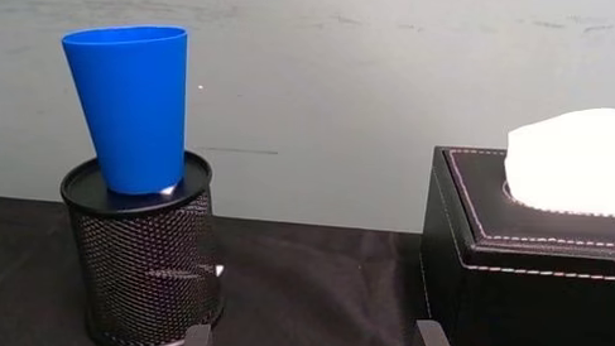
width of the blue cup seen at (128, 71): 49 mm
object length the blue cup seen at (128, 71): 93 mm
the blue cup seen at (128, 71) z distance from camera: 230 mm
